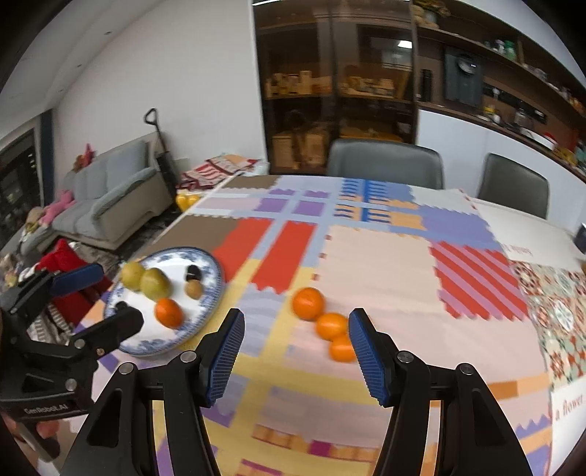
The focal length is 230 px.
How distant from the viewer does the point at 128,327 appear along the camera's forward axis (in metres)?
0.10

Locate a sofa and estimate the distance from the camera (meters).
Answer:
(106, 198), 1.223 meters

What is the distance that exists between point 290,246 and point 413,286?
0.682 feet

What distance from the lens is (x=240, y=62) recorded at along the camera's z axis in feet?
3.74

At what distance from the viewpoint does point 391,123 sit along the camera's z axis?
41.70 inches

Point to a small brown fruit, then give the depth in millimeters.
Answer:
[193,289], 284 millimeters

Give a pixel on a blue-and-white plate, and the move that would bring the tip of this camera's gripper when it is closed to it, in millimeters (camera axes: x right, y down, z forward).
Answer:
(211, 289), offset (-120, 16, 168)

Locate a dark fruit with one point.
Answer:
(192, 272)

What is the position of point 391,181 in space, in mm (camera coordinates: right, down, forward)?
(285, -212, 613)

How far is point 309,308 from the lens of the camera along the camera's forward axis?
0.25 metres

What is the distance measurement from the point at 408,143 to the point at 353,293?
3.635 ft

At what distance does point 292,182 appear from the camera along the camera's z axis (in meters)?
0.61

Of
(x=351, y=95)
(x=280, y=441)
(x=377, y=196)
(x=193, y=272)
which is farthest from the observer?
(x=351, y=95)

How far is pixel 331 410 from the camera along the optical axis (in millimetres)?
178

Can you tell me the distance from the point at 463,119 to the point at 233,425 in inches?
51.25

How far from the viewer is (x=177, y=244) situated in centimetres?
41.1

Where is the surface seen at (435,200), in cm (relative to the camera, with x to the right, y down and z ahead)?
(36.1, -13.5, 49.8)

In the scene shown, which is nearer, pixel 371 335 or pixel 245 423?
pixel 371 335

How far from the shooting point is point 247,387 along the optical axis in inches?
7.91

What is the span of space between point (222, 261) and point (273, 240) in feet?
0.32

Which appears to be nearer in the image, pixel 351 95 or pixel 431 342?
pixel 431 342
